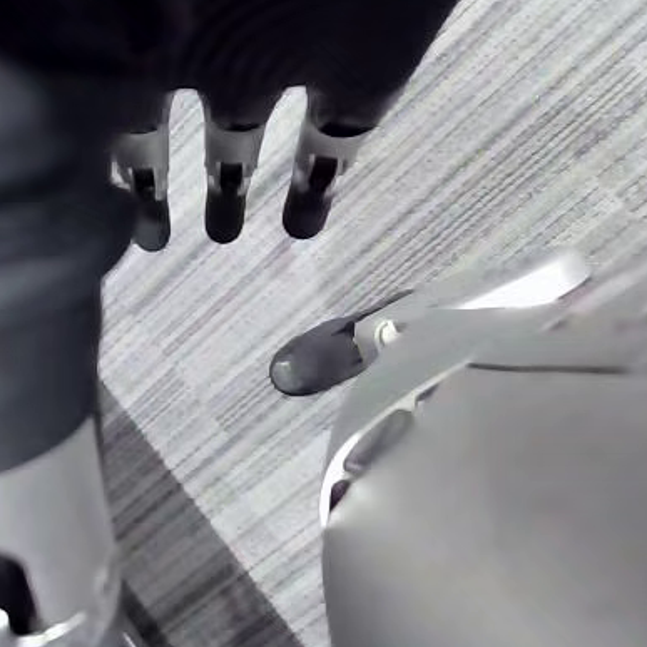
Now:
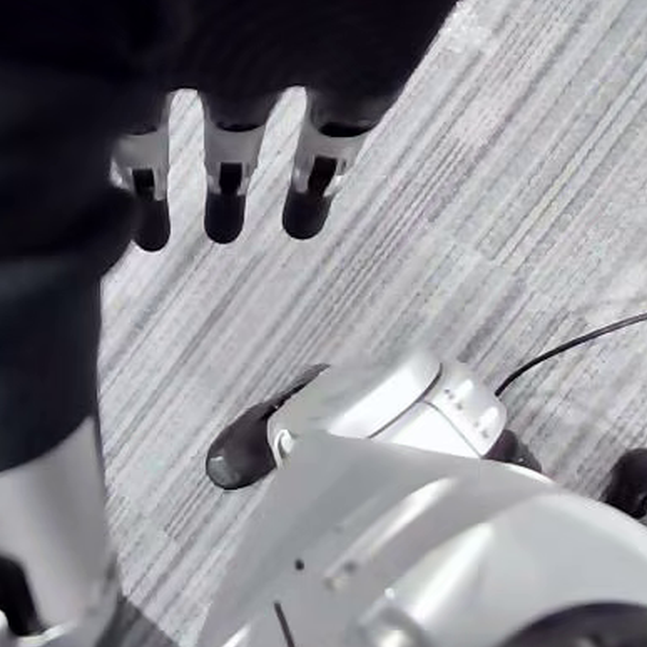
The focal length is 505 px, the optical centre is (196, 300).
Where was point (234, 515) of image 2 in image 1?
[288, 420]
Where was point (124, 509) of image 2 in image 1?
[183, 392]
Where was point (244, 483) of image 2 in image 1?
[305, 393]
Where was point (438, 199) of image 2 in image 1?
[590, 134]
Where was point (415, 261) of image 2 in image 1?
[544, 199]
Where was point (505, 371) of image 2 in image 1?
hidden
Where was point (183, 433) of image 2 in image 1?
[252, 333]
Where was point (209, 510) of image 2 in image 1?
[264, 411]
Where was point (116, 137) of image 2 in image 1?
on the gripper
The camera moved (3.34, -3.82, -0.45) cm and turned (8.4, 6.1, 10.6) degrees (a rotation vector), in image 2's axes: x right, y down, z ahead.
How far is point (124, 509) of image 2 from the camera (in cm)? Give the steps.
Match in image 1: (183, 392)
Lens distortion: small
Corrected for the turn = (183, 392) rotated by (-8.4, -6.1, -10.6) degrees = (153, 478)
Parallax in y = 478 - 509 = -31 px
Pixels from centre = 478 - 300 = 178 px
Depth = (focal length × move down - pixels from centre × move ahead) / parallax = (505 × (-3.82) - 178 × (-0.45)) / (-31) = (-1929.1 - (-80.1)) / (-31) = -1849 / (-31) = 59.6 cm
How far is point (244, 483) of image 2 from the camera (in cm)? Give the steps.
Match in image 1: (305, 393)
Lens distortion: small
Corrected for the turn = (305, 393) rotated by (-8.4, -6.1, -10.6) degrees = (275, 452)
Parallax in x = 275 - 244 = 31 px
Pixels from centre = 275 - 196 = 79 px
Depth = (focal length × move right - pixels from centre × move ahead) / parallax = (505 × 3.34 - 79 × (-0.45)) / 31 = (1686.7 - (-35.55)) / 31 = 1722.25 / 31 = 55.6 cm
